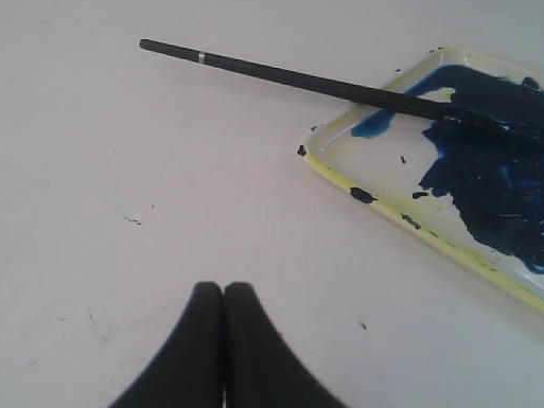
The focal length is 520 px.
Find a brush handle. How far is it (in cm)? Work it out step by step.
Location: (383, 99)
Endpoints: (140, 42), (451, 115)
Size in the image = √((451 − 140)² + (115 − 42)²) = 319 px
True size ≈ 24.8 cm
Depth = focal length × true size ÷ size in the image = 520 × 24.8 ÷ 319 = 40.4 cm
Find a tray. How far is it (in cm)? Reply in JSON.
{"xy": [381, 167], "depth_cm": 33.6}
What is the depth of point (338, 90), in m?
0.38
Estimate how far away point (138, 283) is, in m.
0.29
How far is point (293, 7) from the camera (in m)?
0.52
